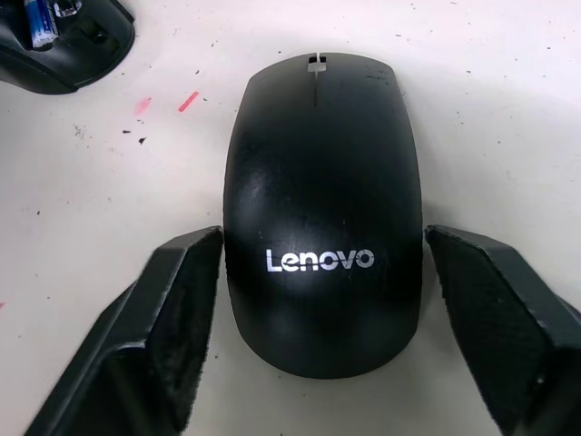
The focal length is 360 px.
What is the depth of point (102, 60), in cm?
15.5
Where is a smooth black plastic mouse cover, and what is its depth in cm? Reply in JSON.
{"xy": [323, 195], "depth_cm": 9.0}
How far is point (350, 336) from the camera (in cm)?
8.6
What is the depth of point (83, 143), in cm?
14.2
